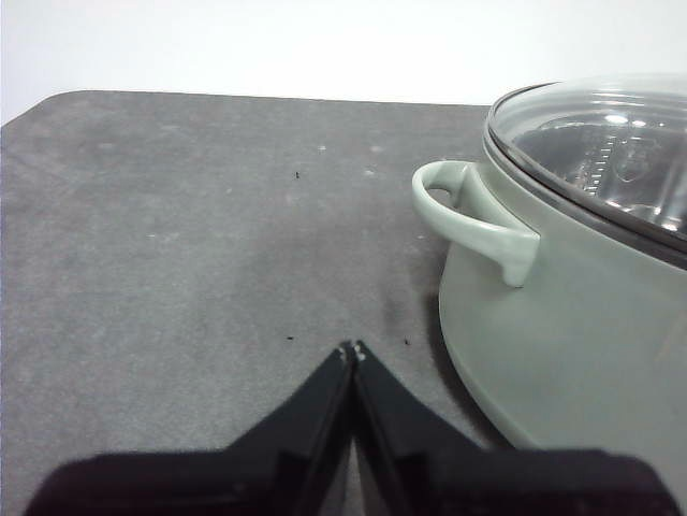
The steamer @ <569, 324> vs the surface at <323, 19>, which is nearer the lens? the steamer @ <569, 324>
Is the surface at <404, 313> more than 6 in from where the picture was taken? yes
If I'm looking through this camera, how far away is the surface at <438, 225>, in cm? 19.4 cm
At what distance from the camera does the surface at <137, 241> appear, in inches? 15.2 in
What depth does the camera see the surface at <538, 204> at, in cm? 18.5 cm
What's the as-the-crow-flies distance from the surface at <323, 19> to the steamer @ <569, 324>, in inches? 25.0 in
